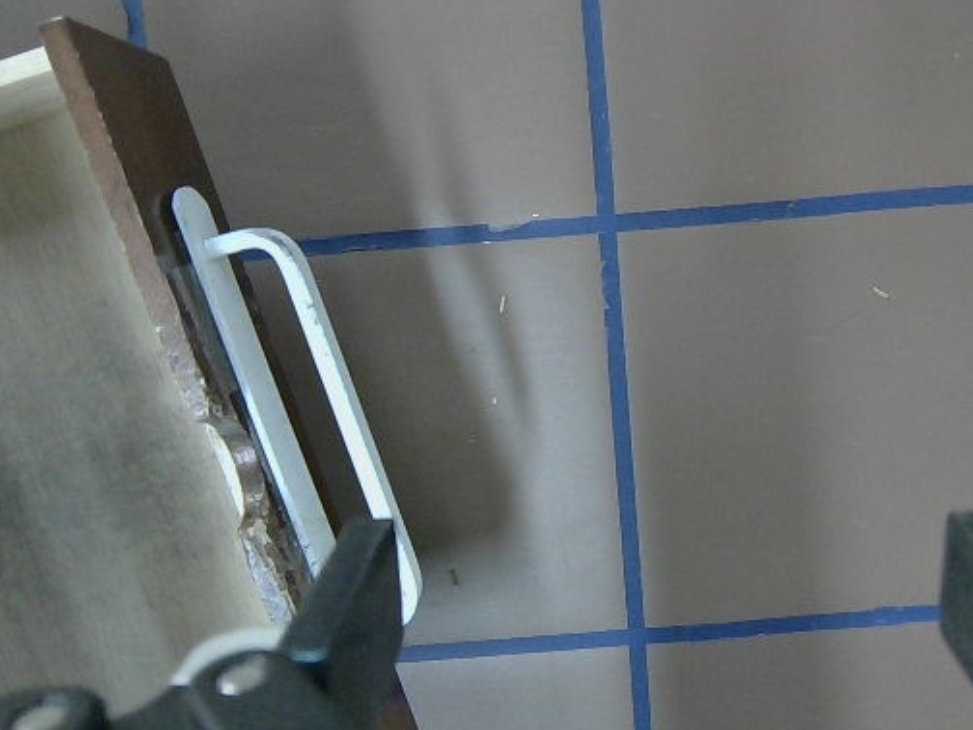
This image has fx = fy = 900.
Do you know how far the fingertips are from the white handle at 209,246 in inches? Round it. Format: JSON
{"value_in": 9}
